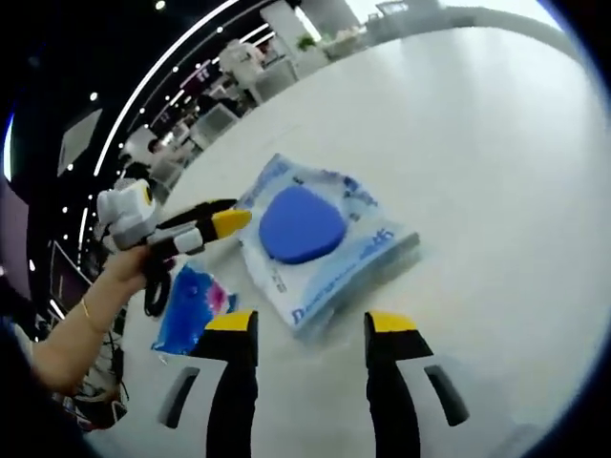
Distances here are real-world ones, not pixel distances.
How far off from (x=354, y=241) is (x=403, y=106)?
0.225 metres

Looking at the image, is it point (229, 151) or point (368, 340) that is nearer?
point (368, 340)

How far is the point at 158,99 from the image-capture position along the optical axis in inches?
129.10

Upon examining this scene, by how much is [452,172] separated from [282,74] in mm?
1583

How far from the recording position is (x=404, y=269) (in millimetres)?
123

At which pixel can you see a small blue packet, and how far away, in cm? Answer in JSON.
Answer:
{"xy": [191, 301], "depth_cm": 19.4}

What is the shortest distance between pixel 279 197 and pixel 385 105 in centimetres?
21.5

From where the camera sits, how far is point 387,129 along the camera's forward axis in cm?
21.9

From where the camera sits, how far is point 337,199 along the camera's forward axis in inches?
7.35

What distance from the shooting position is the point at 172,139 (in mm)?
2623

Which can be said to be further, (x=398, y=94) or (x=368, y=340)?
(x=398, y=94)

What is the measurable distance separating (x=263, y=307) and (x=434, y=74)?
459 millimetres

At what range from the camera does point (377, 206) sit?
0.501ft

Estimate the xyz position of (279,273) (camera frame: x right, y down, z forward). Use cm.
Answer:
(-2.6, 4.1, 16.6)

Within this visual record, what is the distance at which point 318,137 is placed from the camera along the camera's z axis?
0.963ft

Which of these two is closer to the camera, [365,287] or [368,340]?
[368,340]

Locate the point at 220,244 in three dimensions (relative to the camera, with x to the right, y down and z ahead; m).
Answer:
(-0.127, 0.028, 0.267)

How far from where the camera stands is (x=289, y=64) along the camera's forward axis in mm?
1180
